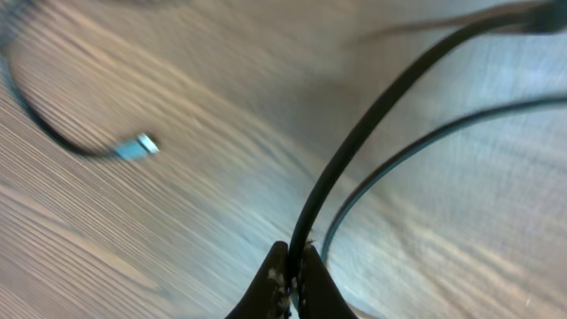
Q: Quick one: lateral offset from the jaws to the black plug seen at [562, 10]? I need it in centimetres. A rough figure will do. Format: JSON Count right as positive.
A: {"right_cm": 11}
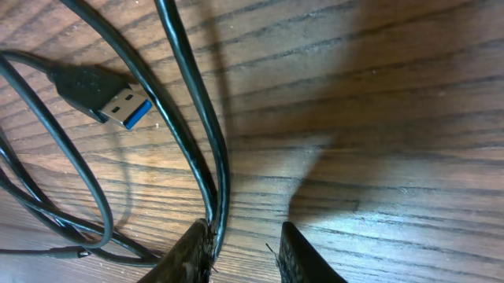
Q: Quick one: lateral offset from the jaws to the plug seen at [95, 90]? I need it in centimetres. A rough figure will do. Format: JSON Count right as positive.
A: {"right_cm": -6}
